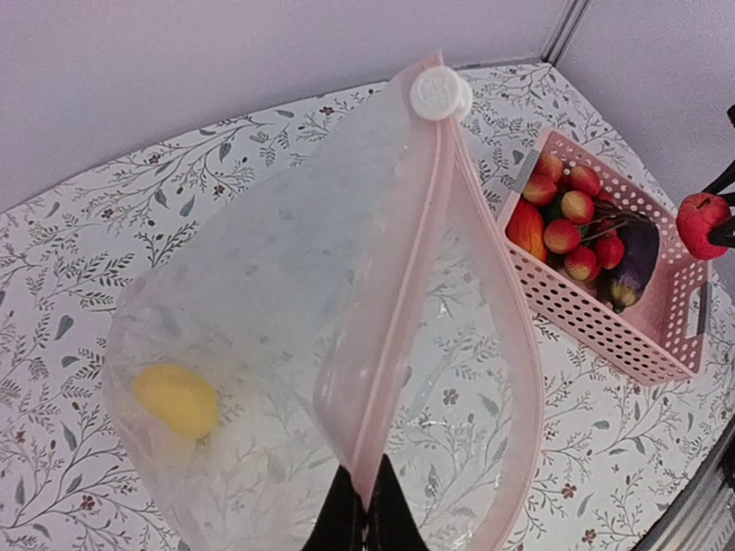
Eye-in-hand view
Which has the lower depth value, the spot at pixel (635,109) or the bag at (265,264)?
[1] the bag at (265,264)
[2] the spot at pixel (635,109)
[1]

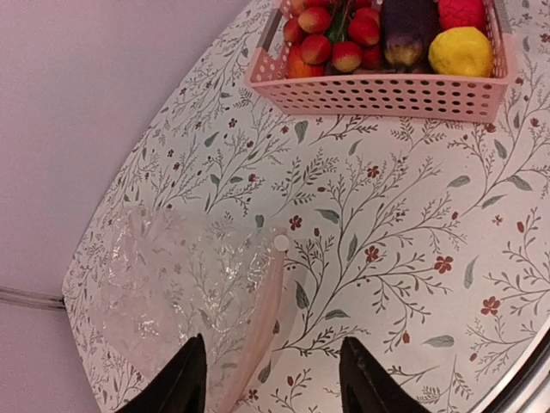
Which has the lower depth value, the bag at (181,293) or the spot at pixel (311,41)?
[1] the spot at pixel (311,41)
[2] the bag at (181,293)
[1]

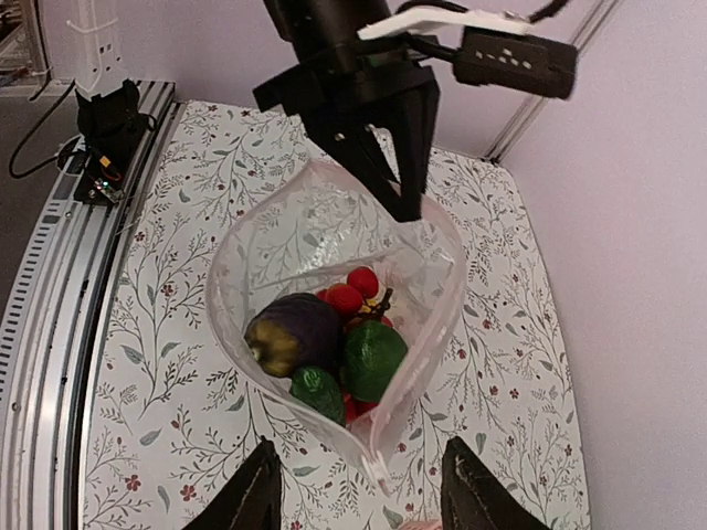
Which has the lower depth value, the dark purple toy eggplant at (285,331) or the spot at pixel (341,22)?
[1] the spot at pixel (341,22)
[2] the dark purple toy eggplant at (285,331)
[1]

